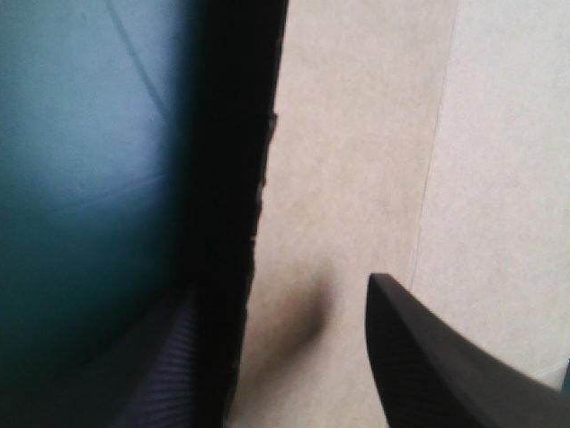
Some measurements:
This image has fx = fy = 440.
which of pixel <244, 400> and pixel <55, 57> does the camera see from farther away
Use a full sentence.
Given pixel <244, 400> and pixel <55, 57>, the farther one from the lens is pixel <244, 400>.
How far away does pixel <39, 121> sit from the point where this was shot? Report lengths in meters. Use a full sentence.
Pixel <39, 121> is at a depth of 0.098 m.
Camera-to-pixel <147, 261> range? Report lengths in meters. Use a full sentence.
The estimated depth of pixel <147, 261> from the camera is 0.119 m.
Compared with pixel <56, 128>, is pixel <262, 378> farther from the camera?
yes
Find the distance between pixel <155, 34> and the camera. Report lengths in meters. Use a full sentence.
The distance between the camera and pixel <155, 34> comes out to 0.108 m.
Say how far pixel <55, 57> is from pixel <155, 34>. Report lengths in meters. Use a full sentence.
A string stretched from pixel <55, 57> to pixel <155, 34> would measure 0.024 m.
